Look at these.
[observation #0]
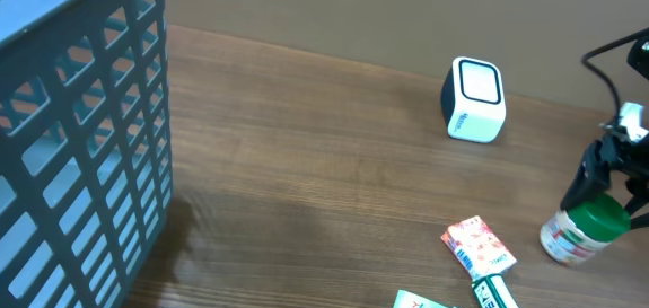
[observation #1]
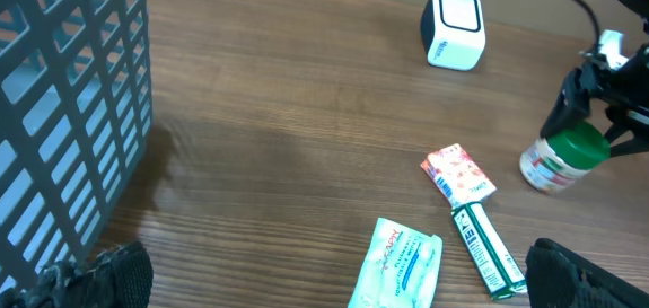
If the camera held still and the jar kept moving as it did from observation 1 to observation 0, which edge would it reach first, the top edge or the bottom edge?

the bottom edge

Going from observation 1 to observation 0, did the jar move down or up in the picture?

down

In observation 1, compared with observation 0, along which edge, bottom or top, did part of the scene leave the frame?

top

